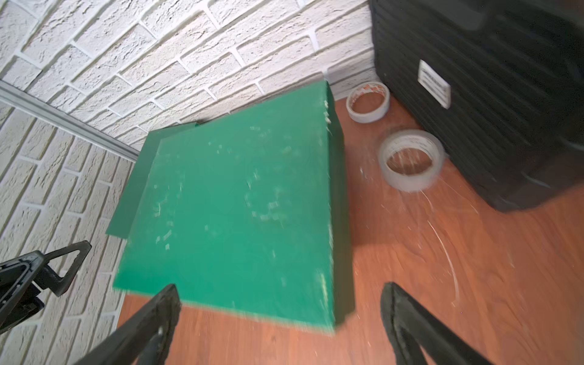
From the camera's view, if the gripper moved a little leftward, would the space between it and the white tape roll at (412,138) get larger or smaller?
larger
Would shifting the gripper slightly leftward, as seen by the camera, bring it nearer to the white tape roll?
no
